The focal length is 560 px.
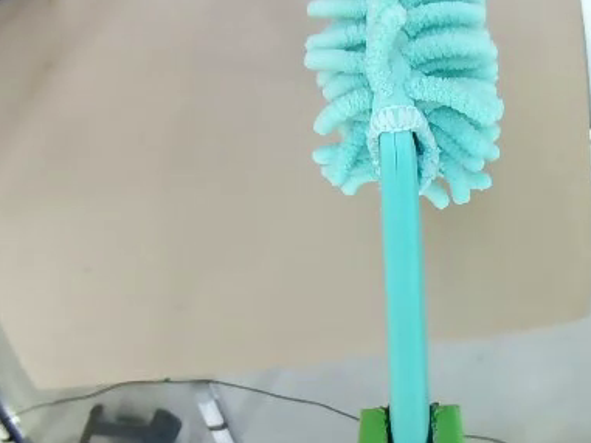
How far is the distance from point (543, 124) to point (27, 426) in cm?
210.9

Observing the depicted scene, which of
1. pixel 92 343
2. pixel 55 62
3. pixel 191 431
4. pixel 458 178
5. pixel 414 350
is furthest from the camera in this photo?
pixel 191 431

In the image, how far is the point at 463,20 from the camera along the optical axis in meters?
0.154

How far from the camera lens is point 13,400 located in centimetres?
184.6

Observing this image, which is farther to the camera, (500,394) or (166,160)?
(500,394)

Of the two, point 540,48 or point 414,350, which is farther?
point 540,48

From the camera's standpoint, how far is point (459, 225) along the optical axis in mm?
451

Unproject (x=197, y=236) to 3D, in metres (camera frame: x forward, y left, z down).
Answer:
(0.486, 0.085, 0.012)

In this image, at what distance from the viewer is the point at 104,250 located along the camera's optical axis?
1.653 feet

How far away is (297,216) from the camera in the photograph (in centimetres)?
46.7

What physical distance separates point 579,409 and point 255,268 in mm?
1472

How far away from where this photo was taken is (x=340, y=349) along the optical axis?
51.0cm

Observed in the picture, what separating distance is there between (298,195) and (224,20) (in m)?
0.154

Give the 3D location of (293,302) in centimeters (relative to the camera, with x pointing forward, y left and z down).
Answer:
(49.8, 0.2, 7.2)

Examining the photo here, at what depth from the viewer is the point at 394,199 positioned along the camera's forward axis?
14.5 centimetres

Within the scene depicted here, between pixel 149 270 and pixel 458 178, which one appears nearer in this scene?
pixel 458 178

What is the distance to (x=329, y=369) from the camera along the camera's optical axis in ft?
5.245

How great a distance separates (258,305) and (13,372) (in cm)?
167.6

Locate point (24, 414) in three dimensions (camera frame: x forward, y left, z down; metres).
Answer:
(1.870, 1.045, 0.689)

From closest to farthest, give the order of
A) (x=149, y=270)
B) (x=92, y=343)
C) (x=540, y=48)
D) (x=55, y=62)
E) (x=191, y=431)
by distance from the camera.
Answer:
(x=540, y=48), (x=55, y=62), (x=149, y=270), (x=92, y=343), (x=191, y=431)

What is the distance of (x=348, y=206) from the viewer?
0.458 meters

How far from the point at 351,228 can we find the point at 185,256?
0.149 metres

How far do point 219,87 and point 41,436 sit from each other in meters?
1.958
